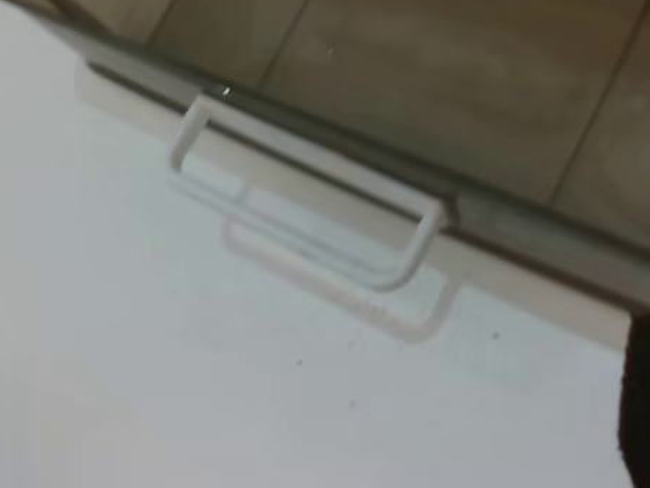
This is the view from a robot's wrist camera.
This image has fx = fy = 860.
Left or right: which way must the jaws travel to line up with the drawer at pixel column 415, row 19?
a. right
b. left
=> a
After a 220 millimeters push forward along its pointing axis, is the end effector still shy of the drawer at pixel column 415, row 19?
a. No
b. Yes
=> b
